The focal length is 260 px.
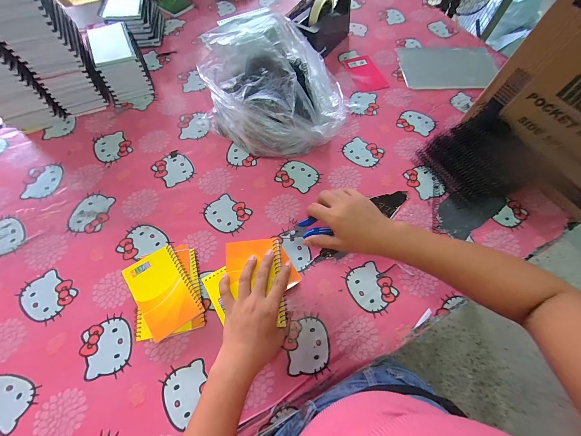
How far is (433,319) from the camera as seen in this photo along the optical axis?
0.422 meters

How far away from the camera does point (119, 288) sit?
0.435 m

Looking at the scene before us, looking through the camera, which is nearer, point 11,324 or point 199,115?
point 11,324

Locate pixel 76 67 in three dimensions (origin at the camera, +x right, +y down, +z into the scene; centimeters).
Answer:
(-43.0, -30.2, 51.8)

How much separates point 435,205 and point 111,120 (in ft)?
2.421

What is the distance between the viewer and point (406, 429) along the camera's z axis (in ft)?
0.742

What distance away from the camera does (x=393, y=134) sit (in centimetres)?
59.6

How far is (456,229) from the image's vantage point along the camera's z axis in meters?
0.489

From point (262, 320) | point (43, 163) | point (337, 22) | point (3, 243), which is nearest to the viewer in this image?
point (262, 320)

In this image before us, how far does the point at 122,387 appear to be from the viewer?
0.372m

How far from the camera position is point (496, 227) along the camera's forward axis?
490mm

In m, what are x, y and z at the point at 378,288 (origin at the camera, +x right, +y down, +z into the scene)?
(0.149, 0.120, 0.439)

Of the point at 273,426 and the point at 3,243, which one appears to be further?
the point at 3,243

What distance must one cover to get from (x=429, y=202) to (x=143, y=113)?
66.9 cm

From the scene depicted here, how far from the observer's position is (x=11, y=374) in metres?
0.380

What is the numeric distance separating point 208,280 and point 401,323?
0.314 m

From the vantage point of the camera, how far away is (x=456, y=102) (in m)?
0.638

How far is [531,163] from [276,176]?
0.504 metres

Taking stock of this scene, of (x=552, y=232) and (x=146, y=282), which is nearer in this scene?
(x=146, y=282)

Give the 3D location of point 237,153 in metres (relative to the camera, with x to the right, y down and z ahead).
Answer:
(-0.115, -0.141, 0.560)

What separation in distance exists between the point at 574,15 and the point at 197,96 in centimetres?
69.4

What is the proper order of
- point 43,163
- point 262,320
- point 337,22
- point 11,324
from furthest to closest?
point 337,22 > point 43,163 > point 11,324 > point 262,320

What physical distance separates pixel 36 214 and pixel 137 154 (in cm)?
21.2
